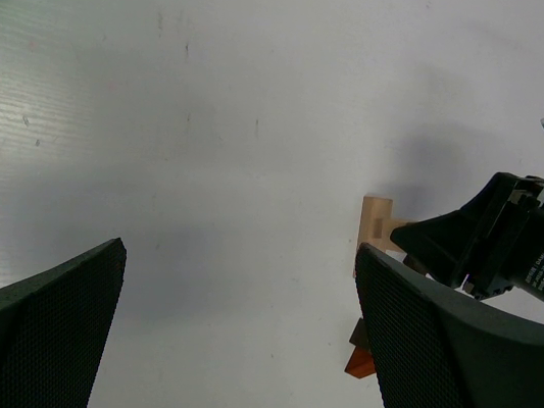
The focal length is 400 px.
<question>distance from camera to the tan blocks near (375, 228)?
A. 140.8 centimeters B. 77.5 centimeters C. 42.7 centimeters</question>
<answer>C. 42.7 centimeters</answer>
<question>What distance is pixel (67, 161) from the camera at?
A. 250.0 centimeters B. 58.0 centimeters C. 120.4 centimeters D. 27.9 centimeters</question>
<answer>D. 27.9 centimeters</answer>
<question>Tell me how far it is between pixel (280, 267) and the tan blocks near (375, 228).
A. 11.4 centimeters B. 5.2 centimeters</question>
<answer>A. 11.4 centimeters</answer>
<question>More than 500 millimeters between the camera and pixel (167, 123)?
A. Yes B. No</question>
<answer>B. No</answer>
